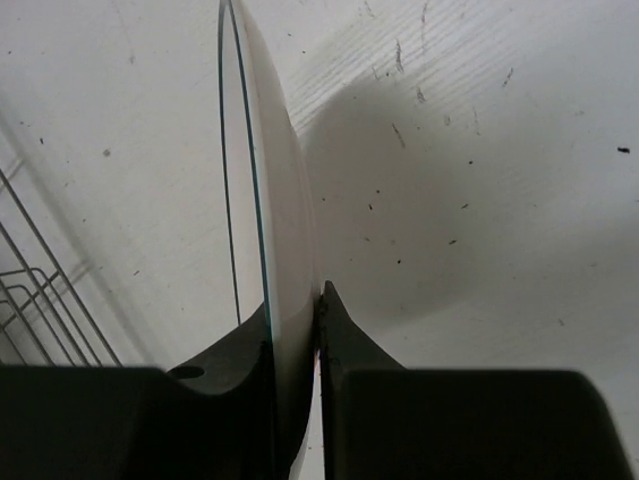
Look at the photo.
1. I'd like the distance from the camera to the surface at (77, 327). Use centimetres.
39.9 cm.
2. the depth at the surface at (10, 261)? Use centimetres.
41.8 cm.
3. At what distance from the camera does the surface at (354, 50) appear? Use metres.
0.257 m.
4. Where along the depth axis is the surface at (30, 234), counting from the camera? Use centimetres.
39.9 cm.
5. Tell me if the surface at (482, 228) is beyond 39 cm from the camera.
No.
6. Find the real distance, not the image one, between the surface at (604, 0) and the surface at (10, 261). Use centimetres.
49.5 cm.
